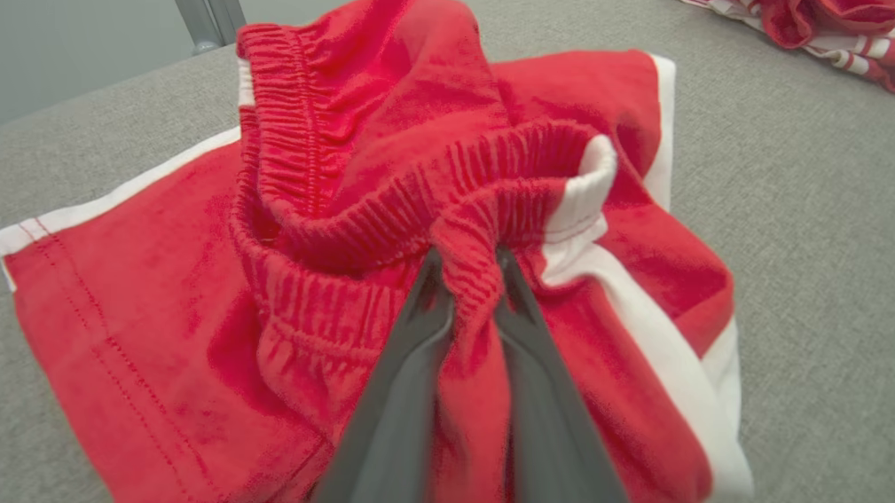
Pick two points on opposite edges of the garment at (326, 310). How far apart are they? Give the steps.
Physical size ≈ 18.0 cm
Endpoints: (52, 385), (672, 217)
Size in pixels = sqrt((672 - 52)^2 + (385 - 217)^2) = 642 px
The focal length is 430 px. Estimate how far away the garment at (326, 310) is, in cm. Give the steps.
Depth = focal length * physical size / size in pixels = 430 * 18.0 / 642 = 12.1 cm
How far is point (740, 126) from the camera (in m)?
0.219
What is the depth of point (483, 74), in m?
0.115
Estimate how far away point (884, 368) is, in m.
0.142
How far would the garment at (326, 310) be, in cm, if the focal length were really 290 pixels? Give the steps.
Depth = focal length * physical size / size in pixels = 290 * 18.0 / 642 = 8.1 cm
